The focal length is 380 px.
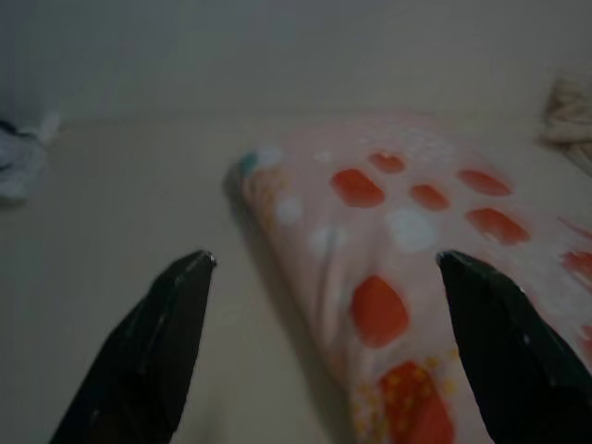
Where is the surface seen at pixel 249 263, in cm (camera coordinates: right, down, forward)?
(-6.9, 5.7, 50.8)

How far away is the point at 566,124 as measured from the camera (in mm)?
902

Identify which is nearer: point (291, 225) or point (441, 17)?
point (291, 225)

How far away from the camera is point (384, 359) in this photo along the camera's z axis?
0.306 m

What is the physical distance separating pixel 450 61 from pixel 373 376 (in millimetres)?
774

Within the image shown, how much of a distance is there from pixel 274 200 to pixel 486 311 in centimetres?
37.7

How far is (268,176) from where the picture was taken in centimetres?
48.1

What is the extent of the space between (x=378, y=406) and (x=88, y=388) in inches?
10.79

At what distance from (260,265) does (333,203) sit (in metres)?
0.152

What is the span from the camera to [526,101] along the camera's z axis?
952mm

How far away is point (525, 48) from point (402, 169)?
0.648 metres

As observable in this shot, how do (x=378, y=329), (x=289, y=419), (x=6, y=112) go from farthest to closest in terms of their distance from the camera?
1. (x=6, y=112)
2. (x=289, y=419)
3. (x=378, y=329)

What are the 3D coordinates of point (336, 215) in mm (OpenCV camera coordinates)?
(38, -6, 397)

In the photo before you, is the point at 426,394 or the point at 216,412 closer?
the point at 426,394

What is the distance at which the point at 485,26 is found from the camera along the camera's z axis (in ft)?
2.641

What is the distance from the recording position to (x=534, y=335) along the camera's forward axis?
71mm

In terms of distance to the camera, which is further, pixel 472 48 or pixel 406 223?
pixel 472 48

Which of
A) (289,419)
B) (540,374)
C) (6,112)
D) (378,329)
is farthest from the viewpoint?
(6,112)

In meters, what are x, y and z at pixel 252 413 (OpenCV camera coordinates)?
(-0.048, 0.191, 0.374)

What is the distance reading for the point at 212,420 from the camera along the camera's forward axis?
37.1 cm

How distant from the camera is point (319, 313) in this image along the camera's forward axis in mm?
362

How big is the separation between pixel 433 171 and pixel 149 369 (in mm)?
435

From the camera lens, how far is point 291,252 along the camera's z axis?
1.330 feet
